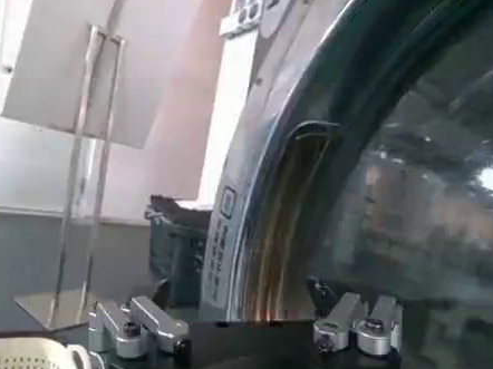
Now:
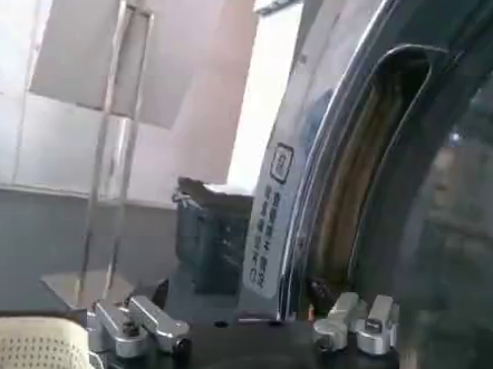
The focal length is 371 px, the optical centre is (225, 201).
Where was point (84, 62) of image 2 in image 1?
[56, 87]
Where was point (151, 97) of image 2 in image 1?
[122, 119]
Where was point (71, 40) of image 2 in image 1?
[44, 66]
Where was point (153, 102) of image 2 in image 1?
[124, 123]
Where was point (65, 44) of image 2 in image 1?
[37, 70]
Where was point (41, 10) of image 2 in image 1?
[8, 30]
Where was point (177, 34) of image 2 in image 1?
[147, 58]
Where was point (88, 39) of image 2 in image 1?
[60, 65]
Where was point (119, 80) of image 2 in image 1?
[91, 104]
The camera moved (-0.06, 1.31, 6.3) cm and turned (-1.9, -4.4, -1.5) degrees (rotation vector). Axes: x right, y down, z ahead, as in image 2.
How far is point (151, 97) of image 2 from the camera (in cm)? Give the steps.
In image 1: (122, 119)
Lens distortion: small
Corrected for the turn = (122, 119) rotated by (1.9, 4.4, 1.5) degrees = (154, 105)
Parallax in y = 105 - 97 = 8 px, too small to triangulate
Depth by eye ≈ 140.1 cm
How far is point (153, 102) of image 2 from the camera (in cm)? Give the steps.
In image 1: (124, 123)
Lens distortion: small
Corrected for the turn = (124, 123) rotated by (1.9, 4.4, 1.5) degrees = (156, 109)
Parallax in y = 109 - 102 = 7 px, too small to triangulate
Depth by eye ≈ 141.3 cm
